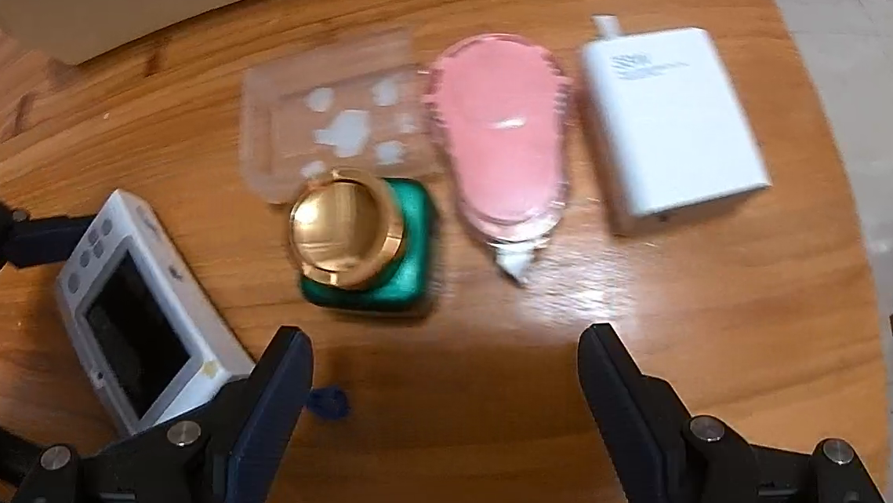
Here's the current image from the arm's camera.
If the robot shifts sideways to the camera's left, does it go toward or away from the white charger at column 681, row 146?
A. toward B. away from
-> B
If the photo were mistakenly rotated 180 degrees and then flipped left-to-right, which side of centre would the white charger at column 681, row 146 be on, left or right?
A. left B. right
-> B
